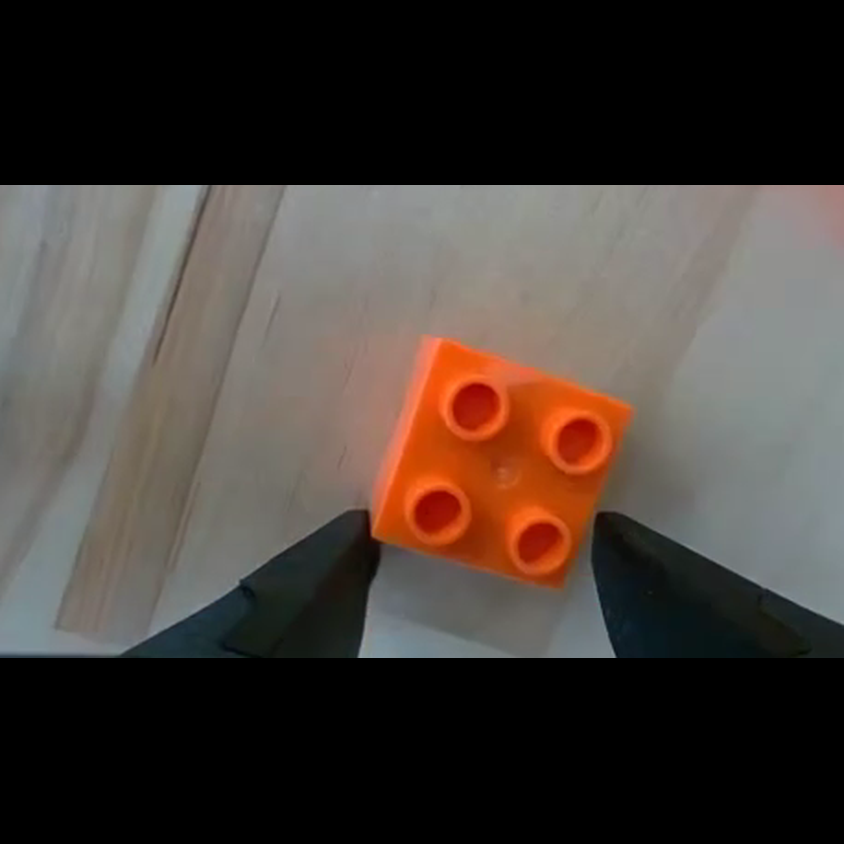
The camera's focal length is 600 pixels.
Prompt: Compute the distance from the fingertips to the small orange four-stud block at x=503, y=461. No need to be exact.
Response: Close to 22 mm.

